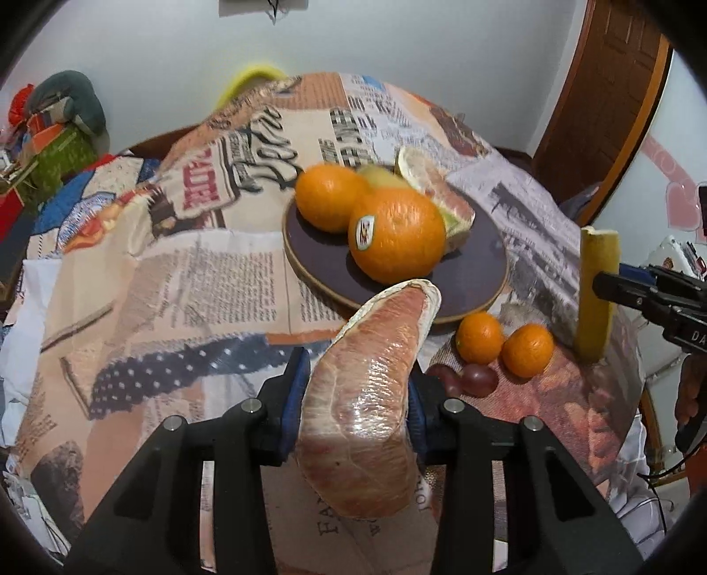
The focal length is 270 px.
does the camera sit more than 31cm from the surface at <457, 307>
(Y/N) N.
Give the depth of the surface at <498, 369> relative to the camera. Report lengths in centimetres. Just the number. 15.7
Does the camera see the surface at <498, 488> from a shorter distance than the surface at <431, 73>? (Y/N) Y.
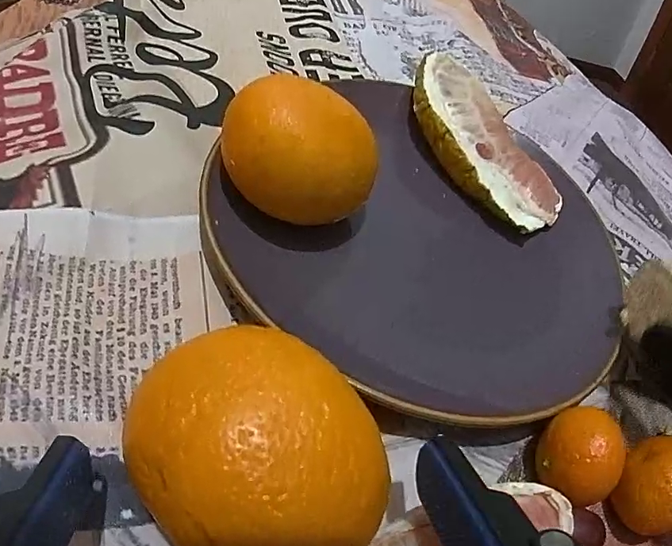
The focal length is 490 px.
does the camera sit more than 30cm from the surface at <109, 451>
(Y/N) N.
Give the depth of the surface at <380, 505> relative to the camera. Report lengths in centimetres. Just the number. 9.7
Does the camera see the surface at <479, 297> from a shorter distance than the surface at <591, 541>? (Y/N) N.
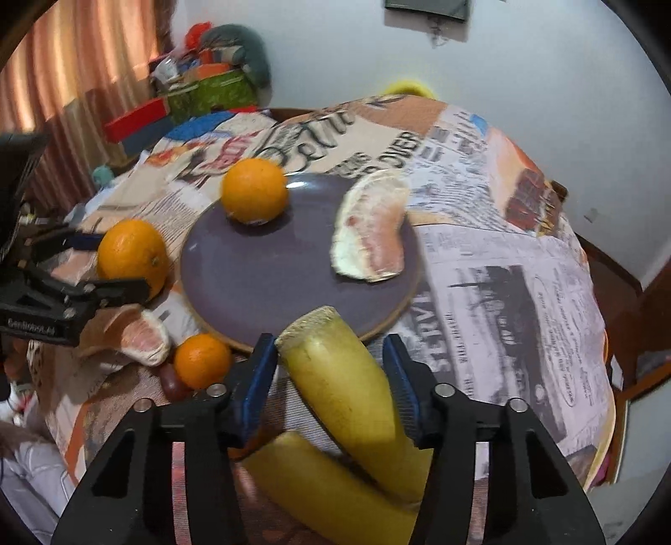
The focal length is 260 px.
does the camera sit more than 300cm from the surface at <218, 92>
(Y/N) N.
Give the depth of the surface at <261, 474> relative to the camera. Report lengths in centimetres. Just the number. 8.8
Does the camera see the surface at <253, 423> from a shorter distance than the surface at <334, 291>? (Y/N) Y.
